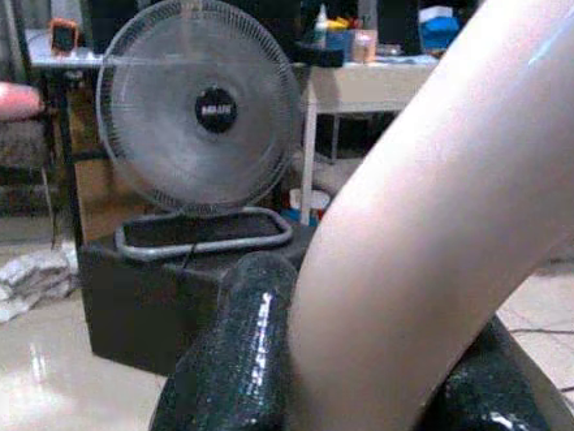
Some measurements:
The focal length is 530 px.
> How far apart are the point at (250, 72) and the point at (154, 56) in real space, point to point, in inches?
Approx. 7.5 in.
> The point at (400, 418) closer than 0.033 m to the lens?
No.
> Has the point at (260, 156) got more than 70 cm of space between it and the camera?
Yes.
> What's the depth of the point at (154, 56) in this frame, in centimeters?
Approx. 100.4 cm.
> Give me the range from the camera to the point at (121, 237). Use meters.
Approx. 1.115 m.
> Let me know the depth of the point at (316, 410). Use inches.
Approx. 2.5 in.
